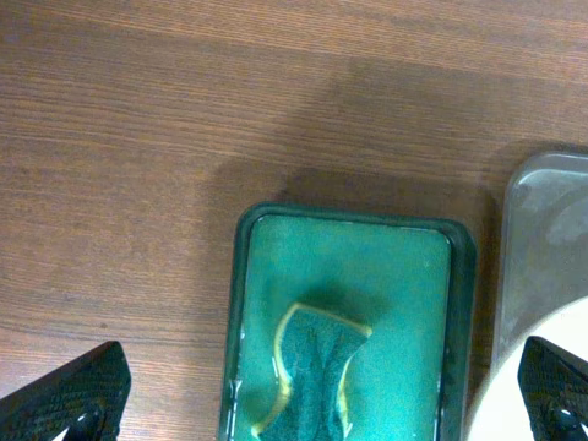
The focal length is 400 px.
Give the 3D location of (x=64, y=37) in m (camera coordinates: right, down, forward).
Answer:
(-0.199, -0.160, 0.362)

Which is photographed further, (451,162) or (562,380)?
(451,162)

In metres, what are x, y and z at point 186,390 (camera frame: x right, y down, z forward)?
(-0.089, 0.143, 0.341)

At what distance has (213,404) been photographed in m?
0.340

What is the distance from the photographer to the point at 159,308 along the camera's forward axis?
1.133ft

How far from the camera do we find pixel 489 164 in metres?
0.349

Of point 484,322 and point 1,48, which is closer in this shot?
point 484,322

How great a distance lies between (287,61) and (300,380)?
27.2cm

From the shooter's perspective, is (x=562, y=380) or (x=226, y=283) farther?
(x=226, y=283)

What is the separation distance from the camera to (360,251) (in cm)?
34.0

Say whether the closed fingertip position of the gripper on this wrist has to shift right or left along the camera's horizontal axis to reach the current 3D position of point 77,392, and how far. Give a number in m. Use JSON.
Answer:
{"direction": "left", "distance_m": 0.049}

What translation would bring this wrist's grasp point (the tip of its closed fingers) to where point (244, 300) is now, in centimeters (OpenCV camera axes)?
(-4.8, 3.4, 24.6)

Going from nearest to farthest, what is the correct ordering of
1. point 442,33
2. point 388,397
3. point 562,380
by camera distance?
point 562,380 → point 388,397 → point 442,33

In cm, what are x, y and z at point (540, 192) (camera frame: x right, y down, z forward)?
(22.6, -2.5, 34.5)

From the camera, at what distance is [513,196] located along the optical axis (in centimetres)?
34.5

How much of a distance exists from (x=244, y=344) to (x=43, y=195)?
8.36 inches

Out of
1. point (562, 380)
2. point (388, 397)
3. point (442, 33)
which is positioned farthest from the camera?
point (442, 33)

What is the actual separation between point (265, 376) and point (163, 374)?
0.280 feet

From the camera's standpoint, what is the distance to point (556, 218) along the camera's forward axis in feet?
1.128

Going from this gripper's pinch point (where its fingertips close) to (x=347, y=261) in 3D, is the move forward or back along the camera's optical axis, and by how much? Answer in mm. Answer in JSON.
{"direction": "forward", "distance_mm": 245}

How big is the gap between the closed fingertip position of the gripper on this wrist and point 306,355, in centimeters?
23.0

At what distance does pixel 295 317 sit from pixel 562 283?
0.802ft

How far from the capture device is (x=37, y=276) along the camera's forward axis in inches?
13.73

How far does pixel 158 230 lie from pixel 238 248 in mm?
70

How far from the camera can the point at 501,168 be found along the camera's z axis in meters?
0.348

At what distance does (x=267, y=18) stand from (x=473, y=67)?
0.194 m

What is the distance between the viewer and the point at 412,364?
0.334 meters
